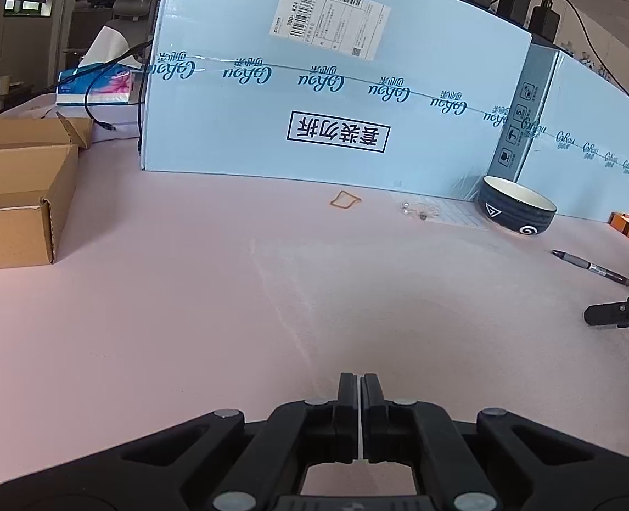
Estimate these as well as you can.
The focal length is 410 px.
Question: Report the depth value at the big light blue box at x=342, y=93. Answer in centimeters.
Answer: 47.2 cm

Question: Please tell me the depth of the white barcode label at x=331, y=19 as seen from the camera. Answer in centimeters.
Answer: 41.9 cm

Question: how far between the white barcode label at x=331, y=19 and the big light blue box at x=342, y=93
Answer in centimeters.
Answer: 9.4 cm

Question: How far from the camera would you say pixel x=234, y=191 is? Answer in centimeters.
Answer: 44.6 cm

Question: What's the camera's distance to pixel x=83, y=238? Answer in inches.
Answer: 12.1 in

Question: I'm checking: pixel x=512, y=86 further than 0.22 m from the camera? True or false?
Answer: true

